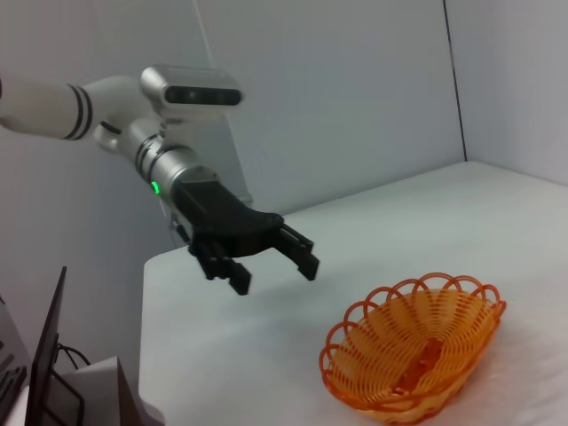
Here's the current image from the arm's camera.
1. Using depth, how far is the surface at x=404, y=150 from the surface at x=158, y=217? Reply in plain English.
About 64.9 cm.
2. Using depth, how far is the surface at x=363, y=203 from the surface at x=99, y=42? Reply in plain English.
About 69.7 cm.
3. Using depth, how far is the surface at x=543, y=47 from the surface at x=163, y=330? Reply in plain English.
About 59.6 cm.
